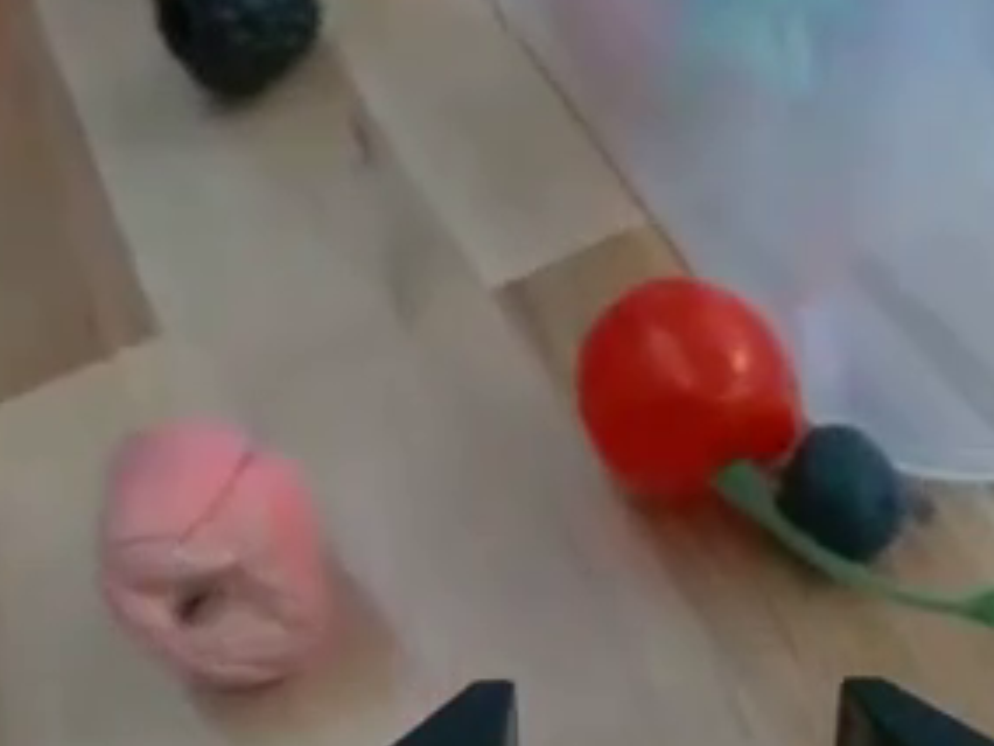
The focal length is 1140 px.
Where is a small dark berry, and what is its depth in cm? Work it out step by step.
Position in the image: (838, 495)
Opposite edges: (793, 452), (899, 532)
Apparent span = sqrt((899 - 793)^2 + (532 - 452)^2) = 133 px
True span ≈ 1.5 cm
Distance from the camera = focal length * true span / apparent span = 1140 * 1.5 / 133 = 12.9 cm
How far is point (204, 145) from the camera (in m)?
0.186
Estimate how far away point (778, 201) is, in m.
0.164
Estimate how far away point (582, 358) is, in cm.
13.5
